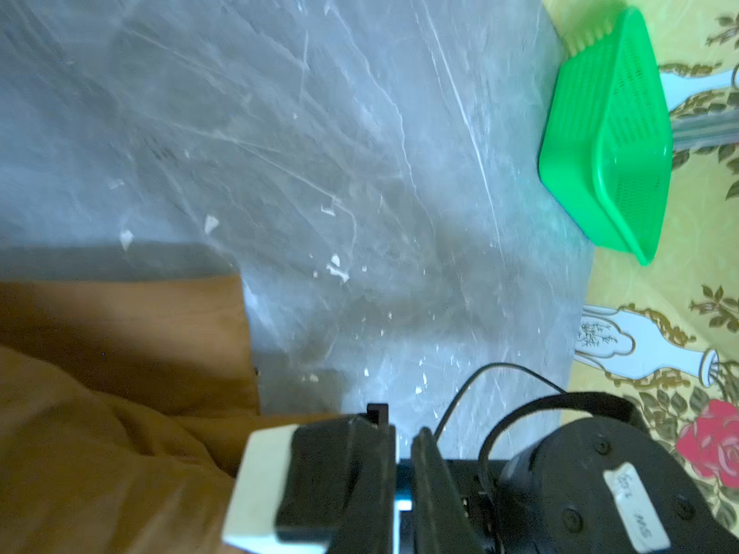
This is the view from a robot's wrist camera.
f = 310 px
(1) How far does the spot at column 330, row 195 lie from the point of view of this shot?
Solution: I'd estimate 25.9 centimetres.
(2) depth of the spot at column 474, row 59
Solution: Its depth is about 33.7 centimetres.
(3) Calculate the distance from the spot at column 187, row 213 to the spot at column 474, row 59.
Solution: It's about 33.0 centimetres.
